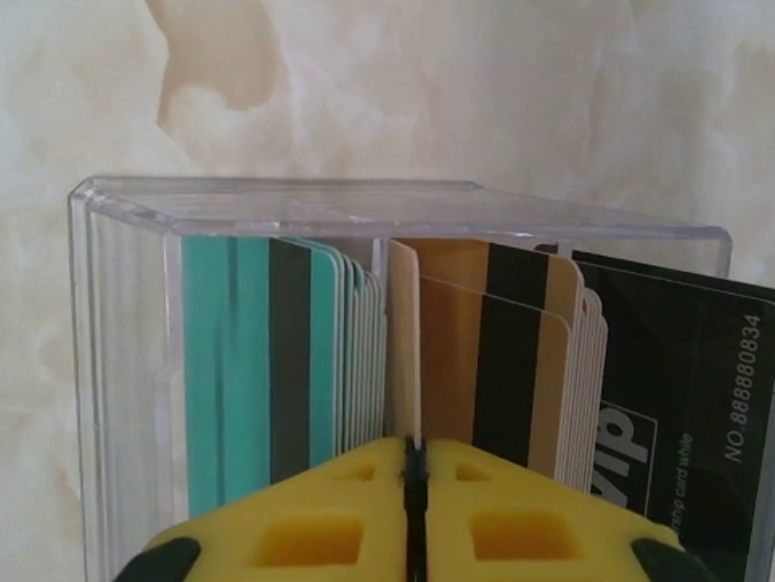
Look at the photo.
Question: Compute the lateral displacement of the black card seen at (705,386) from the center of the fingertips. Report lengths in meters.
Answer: right 0.05 m

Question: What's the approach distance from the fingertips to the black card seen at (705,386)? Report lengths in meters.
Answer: ~0.02 m

